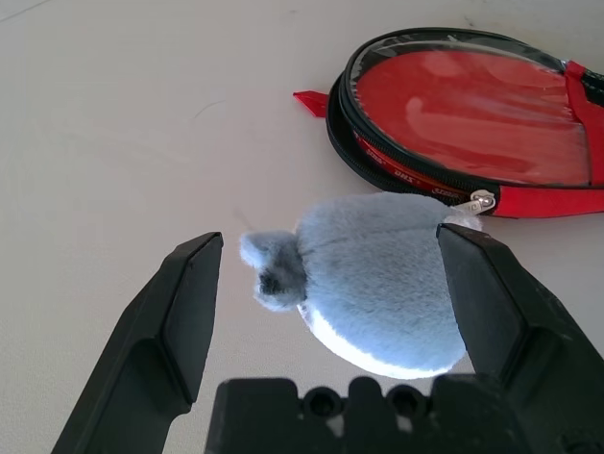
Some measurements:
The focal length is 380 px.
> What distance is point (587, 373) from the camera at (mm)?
65 mm
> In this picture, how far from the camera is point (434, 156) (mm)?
245 mm
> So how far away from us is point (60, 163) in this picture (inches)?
9.7 in
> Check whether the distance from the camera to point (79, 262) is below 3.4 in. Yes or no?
no
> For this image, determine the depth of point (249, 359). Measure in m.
0.184 m
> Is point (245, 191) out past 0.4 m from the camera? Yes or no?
no
